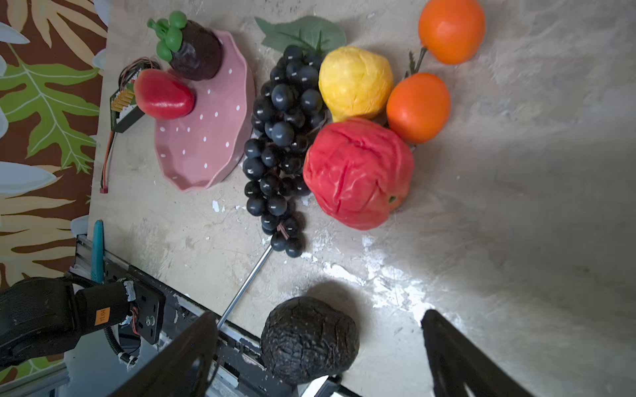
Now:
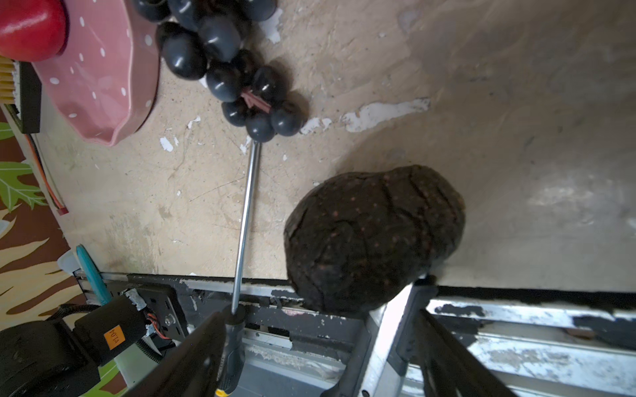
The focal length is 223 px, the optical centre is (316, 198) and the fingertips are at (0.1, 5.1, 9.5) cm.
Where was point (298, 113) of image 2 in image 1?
[301, 249]
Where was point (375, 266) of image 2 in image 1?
[302, 364]
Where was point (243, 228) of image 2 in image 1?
[242, 288]
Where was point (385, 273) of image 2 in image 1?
[305, 368]
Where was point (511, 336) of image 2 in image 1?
out of view
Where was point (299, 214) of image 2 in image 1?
[279, 316]
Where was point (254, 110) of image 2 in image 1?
[279, 233]
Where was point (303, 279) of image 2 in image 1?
[268, 352]
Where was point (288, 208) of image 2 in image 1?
[275, 291]
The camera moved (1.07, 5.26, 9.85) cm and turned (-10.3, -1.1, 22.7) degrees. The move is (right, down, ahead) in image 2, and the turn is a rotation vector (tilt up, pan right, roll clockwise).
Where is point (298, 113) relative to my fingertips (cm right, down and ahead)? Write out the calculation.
Match in image 1: (301, 249)
Lens distortion: small, but non-square pixels can throw off triangulation
Estimated depth ≈ 12.2 cm
Right of the camera ≈ -1.0 cm
Down from the camera ≈ -4.3 cm
Offset = (right, down, depth) - fingertips = (-1.0, -4.3, 12.2) - (0.1, 5.1, 9.5) = (-1.1, -9.4, 2.7) cm
Between the fingers? no
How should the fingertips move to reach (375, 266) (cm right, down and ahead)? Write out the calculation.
Match in image 1: (302, 364)
Lens distortion: small, but non-square pixels can throw off triangulation
Estimated depth ≈ 7.5 cm
Right of the camera = (x - centre x) × depth / focal length = (375 - 316) × 7.5 / 223 = 2.0 cm
Down from the camera = (y - centre y) × depth / focal length = (266 - 198) × 7.5 / 223 = 2.3 cm
Offset = (right, down, depth) - fingertips = (2.0, 2.3, 7.5) - (0.1, 5.1, 9.5) = (1.9, -2.8, -2.0) cm
Between the fingers? no
